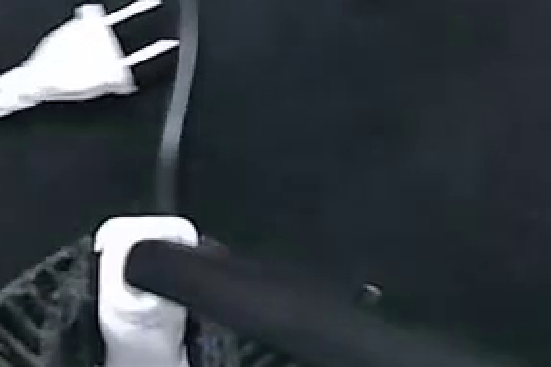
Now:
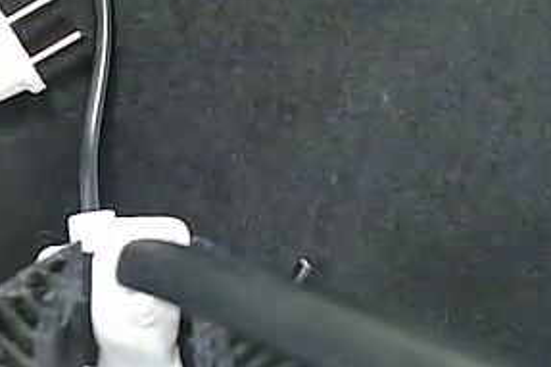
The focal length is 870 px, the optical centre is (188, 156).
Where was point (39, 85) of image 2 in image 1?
[129, 87]
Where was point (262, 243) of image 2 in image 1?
[335, 266]
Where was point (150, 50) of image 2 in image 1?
[239, 66]
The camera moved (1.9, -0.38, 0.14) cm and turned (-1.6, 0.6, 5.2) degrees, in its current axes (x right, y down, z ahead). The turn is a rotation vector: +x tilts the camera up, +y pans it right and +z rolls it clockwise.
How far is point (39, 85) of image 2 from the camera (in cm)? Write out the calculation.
Match in image 1: (129, 87)
Lens distortion: small
Corrected for the turn = (129, 87) rotated by (1.6, -0.6, -5.2) degrees = (113, 69)
Disparity in x = 113 − 39 = 74 px
Pixels from centre = 113 − 188 = -75 px
Depth = (focal length × move right − pixels from centre × move ahead) / disparity = (870 × 1.9 − (-75) × 0.14) / 74 = (1653 − (-10.5)) / 74 = 1663.5 / 74 = 22.5 cm
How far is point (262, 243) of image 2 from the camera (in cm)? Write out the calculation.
Match in image 1: (335, 266)
Lens distortion: small
Corrected for the turn = (335, 266) rotated by (1.6, -0.6, -5.2) degrees = (333, 228)
Disparity in x = 333 − 262 = 71 px
Pixels from centre = 333 − 188 = 145 px
Depth = (focal length × move right − pixels from centre × move ahead) / disparity = (870 × 1.9 − 145 × 0.14) / 71 = (1653 − 20.3) / 71 = 1632.7 / 71 = 23.0 cm
